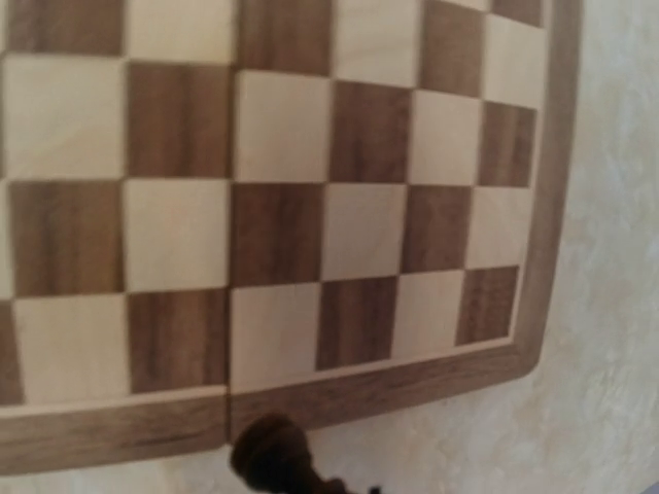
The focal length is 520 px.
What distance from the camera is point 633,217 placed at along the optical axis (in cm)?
27.8

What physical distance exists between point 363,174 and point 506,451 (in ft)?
0.644

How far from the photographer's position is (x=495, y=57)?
6.90 inches

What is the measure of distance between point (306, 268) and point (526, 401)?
17.7 centimetres

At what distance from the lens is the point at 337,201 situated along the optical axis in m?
0.159

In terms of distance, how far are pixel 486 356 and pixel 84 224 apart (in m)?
0.158

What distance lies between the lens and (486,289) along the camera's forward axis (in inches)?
7.79

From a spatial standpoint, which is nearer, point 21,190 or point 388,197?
point 21,190

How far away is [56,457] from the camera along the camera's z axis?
0.137 meters

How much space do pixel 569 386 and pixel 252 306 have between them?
0.221m

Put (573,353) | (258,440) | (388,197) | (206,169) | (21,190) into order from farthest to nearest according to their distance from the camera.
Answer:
1. (573,353)
2. (388,197)
3. (206,169)
4. (21,190)
5. (258,440)

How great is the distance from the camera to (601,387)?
0.998ft

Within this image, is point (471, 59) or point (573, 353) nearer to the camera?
point (471, 59)

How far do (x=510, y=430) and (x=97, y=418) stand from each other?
21.6cm

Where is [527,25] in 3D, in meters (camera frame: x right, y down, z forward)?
(0.075, -0.082, 0.179)

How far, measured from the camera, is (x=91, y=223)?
128 mm

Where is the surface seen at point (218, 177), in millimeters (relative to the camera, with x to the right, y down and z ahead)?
(-29, -19, 141)

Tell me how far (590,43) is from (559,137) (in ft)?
0.241

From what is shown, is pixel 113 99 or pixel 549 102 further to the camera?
pixel 549 102

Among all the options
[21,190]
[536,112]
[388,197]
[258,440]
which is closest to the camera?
[258,440]

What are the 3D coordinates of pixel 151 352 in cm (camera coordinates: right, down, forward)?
(-4.9, 3.0, 14.3)

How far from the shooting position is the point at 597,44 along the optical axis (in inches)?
9.22

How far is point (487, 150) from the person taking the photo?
18.2 cm
